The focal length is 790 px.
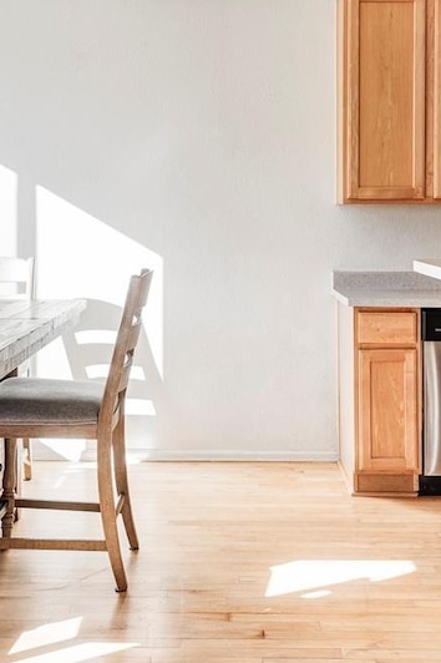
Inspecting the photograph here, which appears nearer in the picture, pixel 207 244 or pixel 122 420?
pixel 122 420

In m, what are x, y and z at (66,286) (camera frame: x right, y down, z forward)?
(-0.80, -0.24, 4.07)

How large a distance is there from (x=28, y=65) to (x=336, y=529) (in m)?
2.65

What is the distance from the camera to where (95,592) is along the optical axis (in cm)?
261

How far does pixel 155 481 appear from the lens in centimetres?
380

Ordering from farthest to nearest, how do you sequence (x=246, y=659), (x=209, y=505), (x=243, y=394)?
1. (x=243, y=394)
2. (x=209, y=505)
3. (x=246, y=659)

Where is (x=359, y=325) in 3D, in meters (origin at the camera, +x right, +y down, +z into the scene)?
(0.62, -0.03, 3.60)

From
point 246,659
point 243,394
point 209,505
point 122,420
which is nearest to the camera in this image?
point 246,659

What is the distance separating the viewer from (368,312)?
360 centimetres

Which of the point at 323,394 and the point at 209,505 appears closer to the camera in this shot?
the point at 209,505

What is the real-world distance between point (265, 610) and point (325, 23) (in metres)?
2.81

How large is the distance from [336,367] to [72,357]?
136cm

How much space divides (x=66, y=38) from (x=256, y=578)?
2.73 metres

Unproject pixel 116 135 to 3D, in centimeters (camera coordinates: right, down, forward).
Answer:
(-53, -100, 397)

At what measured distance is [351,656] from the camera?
228 cm

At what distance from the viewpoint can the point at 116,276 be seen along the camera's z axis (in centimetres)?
407

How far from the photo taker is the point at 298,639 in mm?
2366

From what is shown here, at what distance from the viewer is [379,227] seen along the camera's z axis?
409cm

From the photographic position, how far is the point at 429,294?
370cm

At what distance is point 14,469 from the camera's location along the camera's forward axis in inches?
119

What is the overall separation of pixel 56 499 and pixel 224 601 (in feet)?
3.96

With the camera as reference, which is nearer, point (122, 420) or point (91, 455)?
point (122, 420)

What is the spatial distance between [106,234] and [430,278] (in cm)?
167
